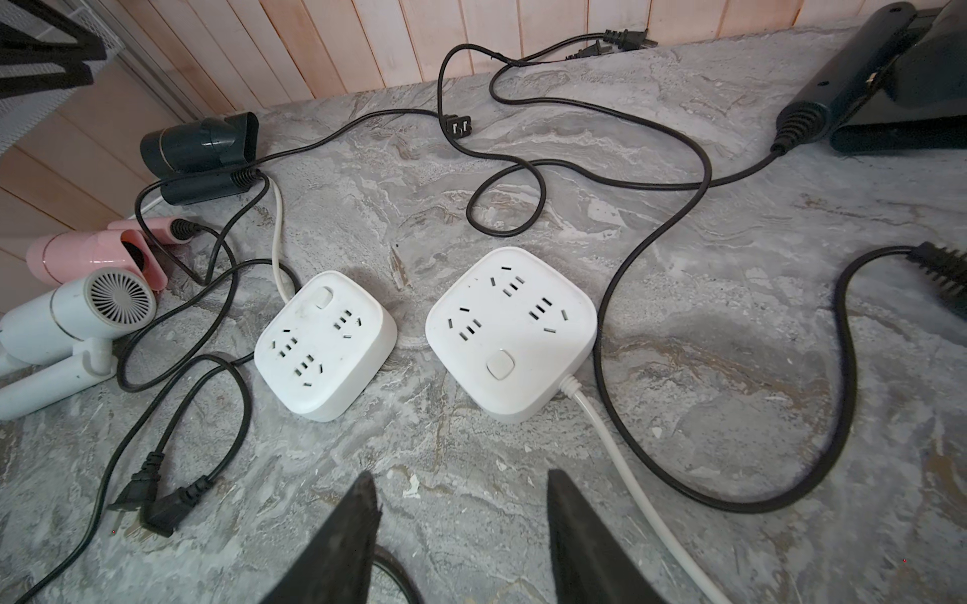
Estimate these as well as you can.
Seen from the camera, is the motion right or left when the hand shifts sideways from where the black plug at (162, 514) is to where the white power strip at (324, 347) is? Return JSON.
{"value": "right"}
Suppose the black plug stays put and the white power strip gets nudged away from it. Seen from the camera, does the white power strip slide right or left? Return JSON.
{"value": "right"}
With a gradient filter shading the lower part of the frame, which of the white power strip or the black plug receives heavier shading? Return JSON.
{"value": "the black plug"}
